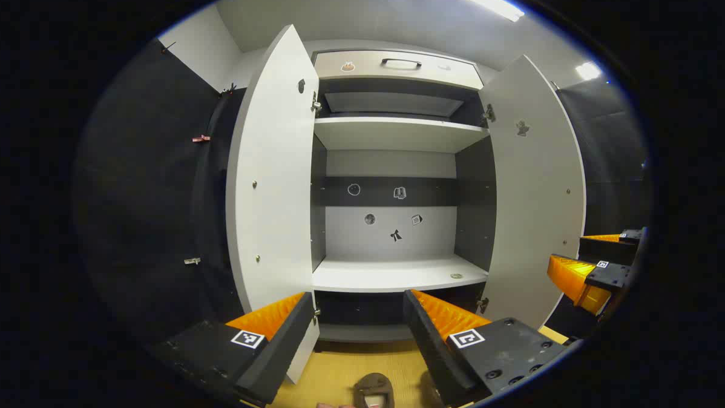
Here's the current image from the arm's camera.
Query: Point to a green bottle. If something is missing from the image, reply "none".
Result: none
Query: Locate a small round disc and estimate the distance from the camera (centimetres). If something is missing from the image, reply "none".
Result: [455, 276], 44 centimetres
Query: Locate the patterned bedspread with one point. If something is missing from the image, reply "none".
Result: none
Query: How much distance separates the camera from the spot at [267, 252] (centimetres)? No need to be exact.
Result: 22 centimetres
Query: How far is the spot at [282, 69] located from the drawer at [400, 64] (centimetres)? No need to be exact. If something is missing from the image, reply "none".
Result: 38 centimetres
